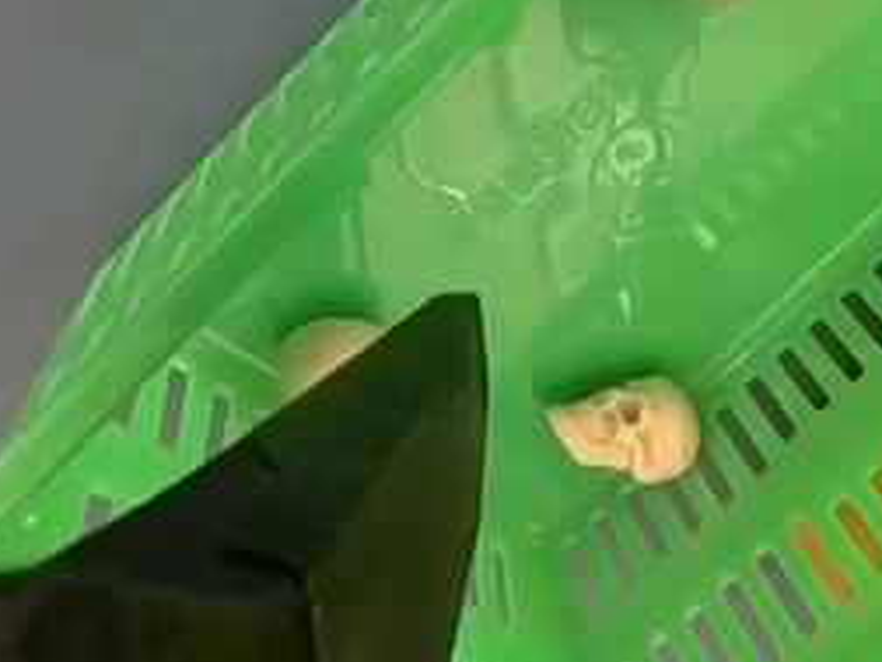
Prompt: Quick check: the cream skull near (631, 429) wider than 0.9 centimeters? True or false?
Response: true

